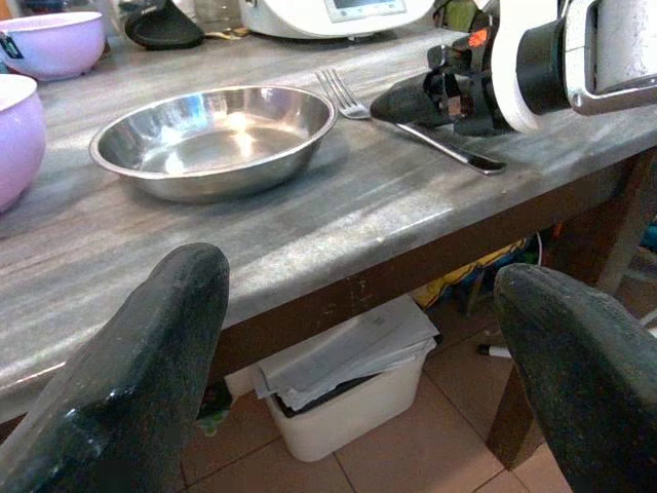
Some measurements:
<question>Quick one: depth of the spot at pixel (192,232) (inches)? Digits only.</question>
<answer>8.8</answer>
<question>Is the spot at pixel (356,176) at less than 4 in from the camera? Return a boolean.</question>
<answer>False</answer>
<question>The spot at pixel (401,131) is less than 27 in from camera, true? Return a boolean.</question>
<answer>True</answer>
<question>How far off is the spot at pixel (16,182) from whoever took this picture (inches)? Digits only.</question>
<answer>9.4</answer>
